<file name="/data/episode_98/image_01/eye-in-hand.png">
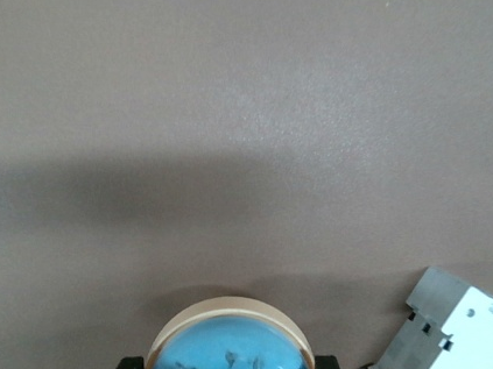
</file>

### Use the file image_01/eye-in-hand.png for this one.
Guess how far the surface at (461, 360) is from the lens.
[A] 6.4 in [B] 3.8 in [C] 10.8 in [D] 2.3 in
[A] 6.4 in

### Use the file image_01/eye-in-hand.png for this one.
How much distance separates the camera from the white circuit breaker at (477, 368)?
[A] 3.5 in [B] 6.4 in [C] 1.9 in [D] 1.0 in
[B] 6.4 in

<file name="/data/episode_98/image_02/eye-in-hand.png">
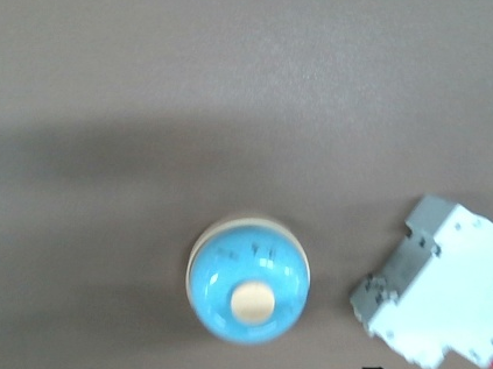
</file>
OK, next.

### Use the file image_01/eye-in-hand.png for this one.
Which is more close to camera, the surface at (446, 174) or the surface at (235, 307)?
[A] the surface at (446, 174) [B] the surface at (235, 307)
[B] the surface at (235, 307)

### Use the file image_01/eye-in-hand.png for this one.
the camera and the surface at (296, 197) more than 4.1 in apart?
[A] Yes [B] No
[A] Yes

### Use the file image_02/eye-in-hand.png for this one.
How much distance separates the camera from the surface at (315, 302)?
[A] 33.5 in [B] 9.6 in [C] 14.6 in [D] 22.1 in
[B] 9.6 in

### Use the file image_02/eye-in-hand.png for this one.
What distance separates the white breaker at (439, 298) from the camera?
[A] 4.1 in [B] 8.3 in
[B] 8.3 in

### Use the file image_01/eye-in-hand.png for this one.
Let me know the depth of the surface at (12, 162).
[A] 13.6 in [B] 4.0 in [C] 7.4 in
[C] 7.4 in

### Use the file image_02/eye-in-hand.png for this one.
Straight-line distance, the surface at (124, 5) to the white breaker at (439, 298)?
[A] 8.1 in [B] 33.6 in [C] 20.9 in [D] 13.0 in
[A] 8.1 in

